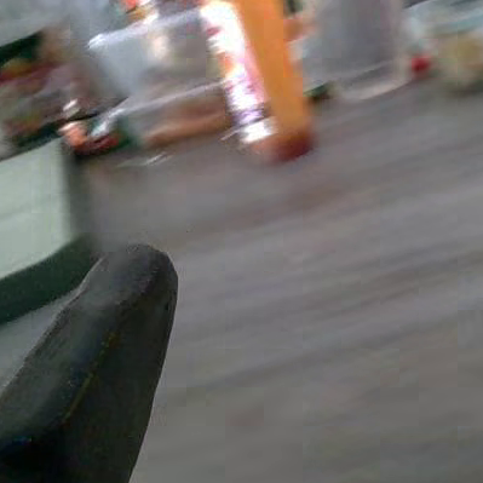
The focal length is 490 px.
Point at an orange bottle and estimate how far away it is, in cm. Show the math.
Location: (242, 4)
Endpoints: (221, 66), (287, 47)
Span in the image = √((287 − 221)² + (66 − 47)²) = 69 px
Real span ≈ 4.8 cm
Distance = focal length × real span / span in the image = 490 × 4.8 / 69 = 34.1 cm
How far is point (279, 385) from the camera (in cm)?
17.6
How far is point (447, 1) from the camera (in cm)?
44.6
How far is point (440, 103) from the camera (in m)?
0.391
